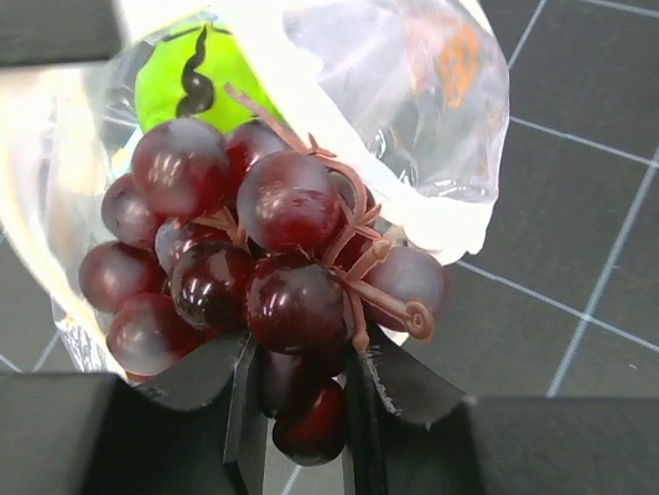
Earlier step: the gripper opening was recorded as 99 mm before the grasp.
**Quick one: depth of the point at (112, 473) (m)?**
approx. 0.039 meters

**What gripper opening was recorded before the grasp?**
The recorded gripper opening was 99 mm.

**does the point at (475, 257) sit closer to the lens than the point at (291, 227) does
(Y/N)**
N

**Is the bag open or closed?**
The bag is open.

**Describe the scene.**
A gripper is at a bunch of dark red grapes with a brownish stem, at the mouth of a clear and white plastic bag. A bright green item with a dark curly mark is visible behind the grapes. The surface below is dark with a grid of light lines.

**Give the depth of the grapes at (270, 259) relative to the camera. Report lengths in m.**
approx. 0.101 meters

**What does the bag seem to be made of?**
It seems to be made of thin, partly clear plastic.

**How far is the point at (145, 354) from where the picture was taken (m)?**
approx. 0.111 meters

